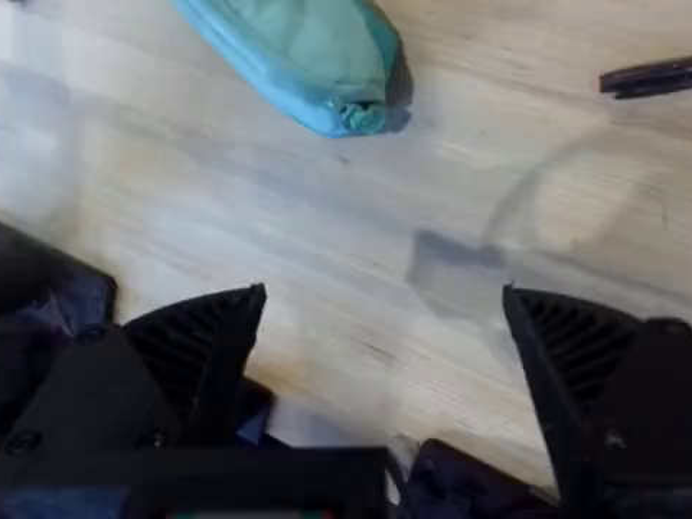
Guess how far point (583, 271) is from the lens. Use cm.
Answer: 31.4
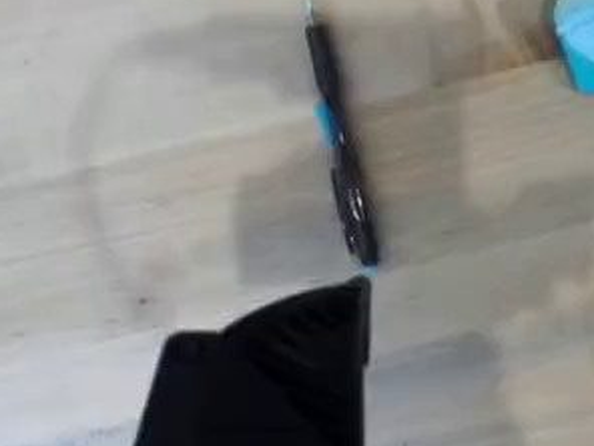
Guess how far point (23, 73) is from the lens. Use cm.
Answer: 40.0
